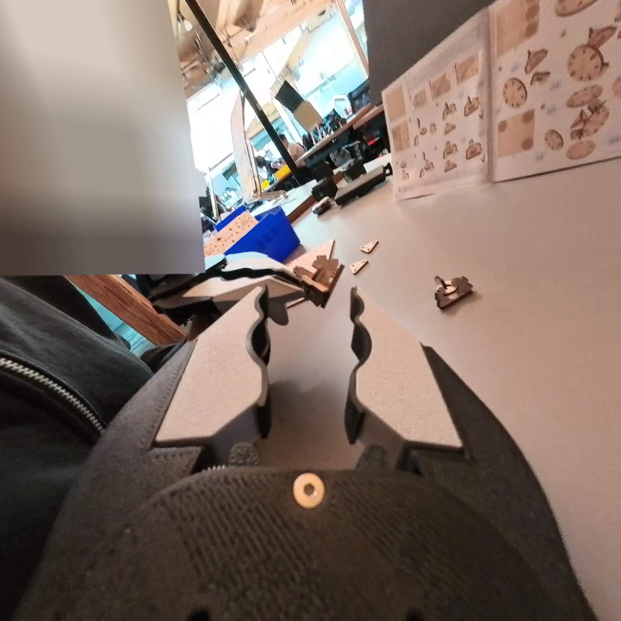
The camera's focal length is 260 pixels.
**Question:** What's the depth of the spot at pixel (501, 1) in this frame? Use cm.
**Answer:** It's 25.9 centimeters away.

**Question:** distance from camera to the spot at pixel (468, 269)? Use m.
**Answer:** Depth: 0.245 meters.

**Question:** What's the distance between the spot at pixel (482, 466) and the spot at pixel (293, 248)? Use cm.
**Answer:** 61.9 centimeters or so.

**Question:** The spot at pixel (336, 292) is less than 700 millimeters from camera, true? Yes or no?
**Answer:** Yes

